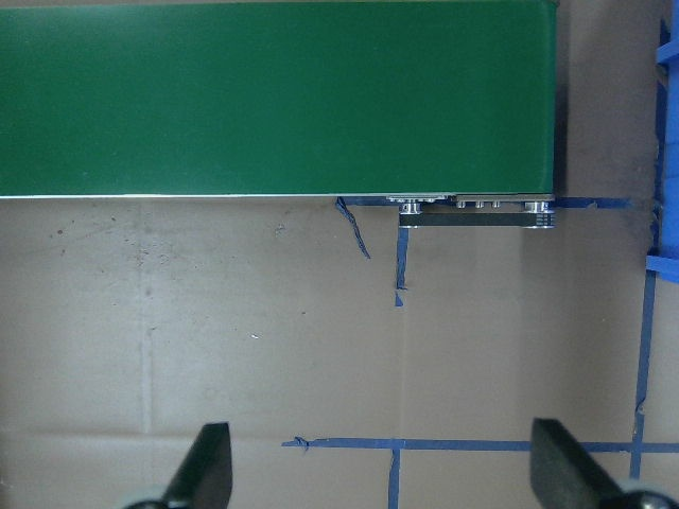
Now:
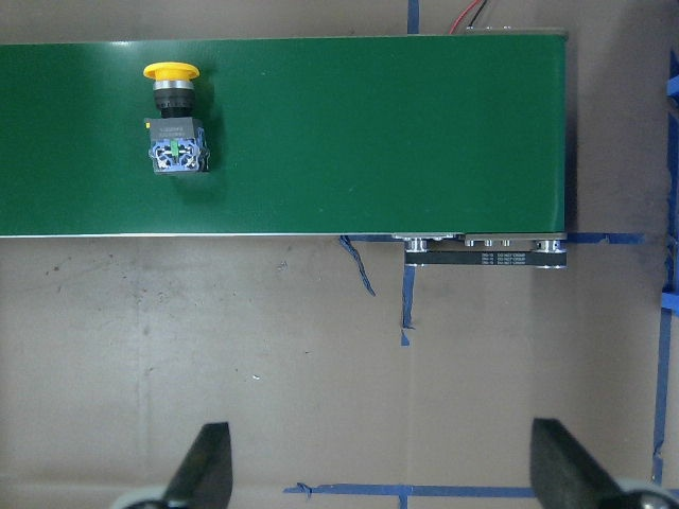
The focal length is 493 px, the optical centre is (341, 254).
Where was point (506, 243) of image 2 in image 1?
[496, 204]
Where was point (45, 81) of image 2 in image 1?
[46, 44]
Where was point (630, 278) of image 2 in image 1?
[616, 241]
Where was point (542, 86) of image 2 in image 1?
[533, 51]
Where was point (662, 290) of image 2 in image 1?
[647, 252]
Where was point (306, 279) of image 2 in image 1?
[303, 242]
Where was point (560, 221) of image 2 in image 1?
[549, 182]
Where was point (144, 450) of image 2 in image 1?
[148, 406]
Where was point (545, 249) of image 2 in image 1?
[534, 210]
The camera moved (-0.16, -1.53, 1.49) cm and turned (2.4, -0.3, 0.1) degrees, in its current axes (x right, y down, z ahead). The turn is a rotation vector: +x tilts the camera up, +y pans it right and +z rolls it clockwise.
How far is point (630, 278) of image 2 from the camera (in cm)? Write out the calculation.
In image 1: (616, 241)
Lens distortion: small
Corrected for the turn = (616, 241) rotated by (-2.4, 0.3, -0.1) degrees = (619, 261)
Shift in y = 261 − 278 = -17 px
Pixels from centre = 261 − 254 = 7 px
Depth = (focal length × move down − pixels from centre × move ahead) ÷ shift = (493 × (-1.53) − 7 × 1.49) ÷ (-17) = (-754.29 − 10.43) ÷ (-17) = -764.72 ÷ (-17) = 45.0 cm
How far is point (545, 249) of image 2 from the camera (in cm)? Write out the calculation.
In image 1: (534, 210)
Lens distortion: small
Corrected for the turn = (534, 210) rotated by (-2.4, 0.3, -0.1) degrees = (536, 230)
Shift in y = 230 − 249 = -19 px
Pixels from centre = 230 − 254 = -24 px
Depth = (focal length × move down − pixels from centre × move ahead) ÷ shift = (493 × (-1.53) − (-24) × 1.49) ÷ (-19) = (-754.29 − (-35.76)) ÷ (-19) = -718.53 ÷ (-19) = 37.8 cm
